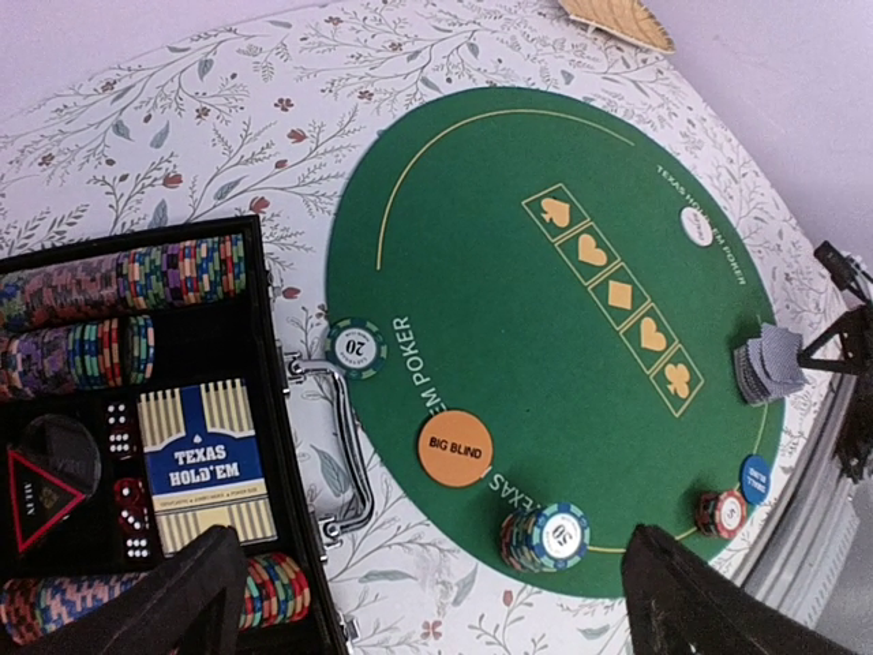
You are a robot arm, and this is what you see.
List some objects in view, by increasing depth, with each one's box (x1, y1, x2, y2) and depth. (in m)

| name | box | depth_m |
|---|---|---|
| poker chip stack | [239, 553, 311, 630] | 0.199 |
| poker chip stack | [0, 315, 154, 403] | 0.211 |
| Texas Hold'em card box | [0, 217, 345, 654] | 0.219 |
| playing card deck | [138, 379, 278, 555] | 0.223 |
| poker chip stack | [501, 502, 591, 573] | 0.243 |
| poker chip stack | [0, 235, 247, 333] | 0.243 |
| orange big blind button | [419, 411, 494, 487] | 0.285 |
| poker chip stack | [694, 490, 748, 539] | 0.293 |
| green poker mat | [327, 89, 784, 598] | 0.359 |
| poker chip stack | [734, 323, 808, 405] | 0.365 |

